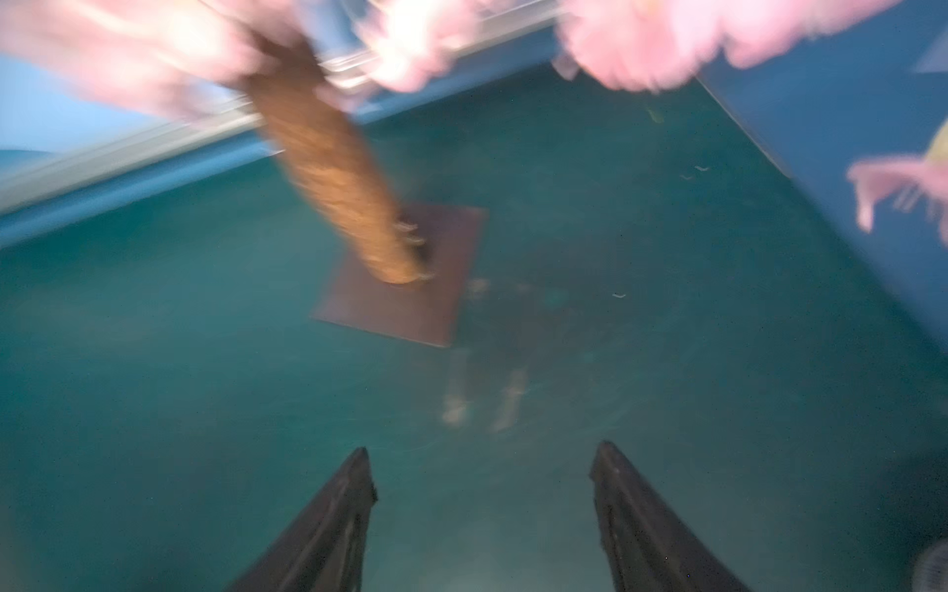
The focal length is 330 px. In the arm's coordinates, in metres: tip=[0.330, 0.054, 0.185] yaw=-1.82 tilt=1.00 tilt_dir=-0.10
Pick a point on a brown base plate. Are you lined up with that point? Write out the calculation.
Brown base plate: pixel (436, 308)
Spot straight below the gripper: (532, 488)
Error right in the image ≈ -0.084 m
Error up in the image ≈ 0.146 m
Image right, in the arm's axes = (cos(yaw), sin(yaw)) = (cos(-1.82), sin(-1.82)) = (-0.247, -0.969)
Image up, in the arm's axes = (-sin(yaw), cos(yaw)) = (0.969, -0.247)
Move = error right * image right + error up * image up = -0.084 * (-0.247, -0.969) + 0.146 * (0.969, -0.247) = (0.162, 0.045) m
Goal = tip + move = (0.330, 0.054) + (0.162, 0.045) = (0.492, 0.099) m
Length of the move = sqrt(0.162^2 + 0.045^2) = 0.168 m
Lined up (within 0.02 m)? 0.168 >= 0.02, so no
